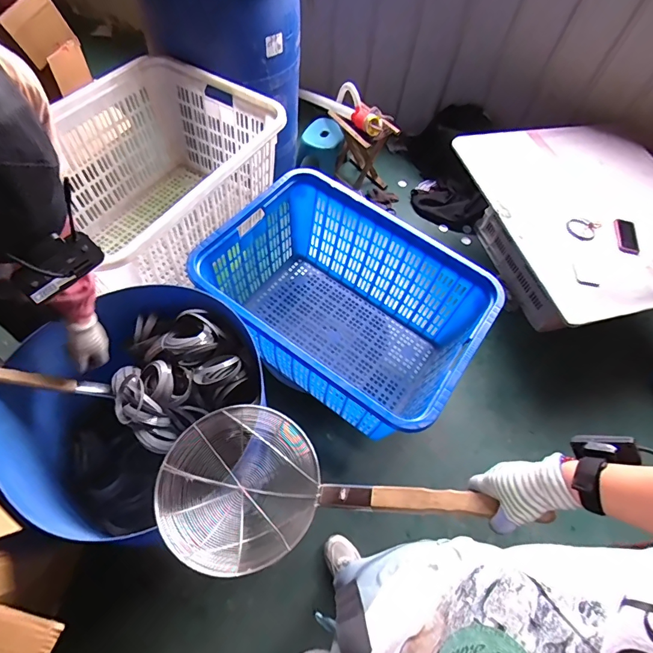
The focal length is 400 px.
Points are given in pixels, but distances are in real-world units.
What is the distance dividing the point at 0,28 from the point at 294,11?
1041mm

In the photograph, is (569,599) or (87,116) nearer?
(569,599)

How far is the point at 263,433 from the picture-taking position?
31.69 inches

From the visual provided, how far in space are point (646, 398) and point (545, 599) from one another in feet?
5.142

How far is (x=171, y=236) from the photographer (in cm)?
106.0

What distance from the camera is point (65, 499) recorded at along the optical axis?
0.960 m

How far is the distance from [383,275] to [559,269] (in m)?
0.547

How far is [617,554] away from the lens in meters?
0.254

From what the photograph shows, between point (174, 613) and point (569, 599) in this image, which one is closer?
point (569, 599)

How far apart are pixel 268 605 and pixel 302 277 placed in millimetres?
1062

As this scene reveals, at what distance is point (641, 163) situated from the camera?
4.428 ft

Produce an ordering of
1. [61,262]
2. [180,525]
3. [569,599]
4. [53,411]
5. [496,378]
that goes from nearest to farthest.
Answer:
[569,599] → [61,262] → [180,525] → [53,411] → [496,378]

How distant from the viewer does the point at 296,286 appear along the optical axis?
4.932 feet

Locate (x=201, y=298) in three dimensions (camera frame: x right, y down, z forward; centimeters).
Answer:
(-32.2, -7.2, 101.4)

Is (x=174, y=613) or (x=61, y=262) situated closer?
(x=61, y=262)

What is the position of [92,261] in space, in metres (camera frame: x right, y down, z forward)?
(-0.308, -0.086, 0.521)

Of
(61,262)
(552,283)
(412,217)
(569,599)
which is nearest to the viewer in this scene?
(569,599)

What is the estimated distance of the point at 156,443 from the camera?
2.928 ft

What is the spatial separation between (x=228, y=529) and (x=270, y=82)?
52.96 inches

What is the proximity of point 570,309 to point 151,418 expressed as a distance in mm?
1210

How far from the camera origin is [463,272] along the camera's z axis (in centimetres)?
115.5

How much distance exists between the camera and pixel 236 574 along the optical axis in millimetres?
644

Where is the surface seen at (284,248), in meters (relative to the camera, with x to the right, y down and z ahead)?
(-0.154, -0.289, 1.454)
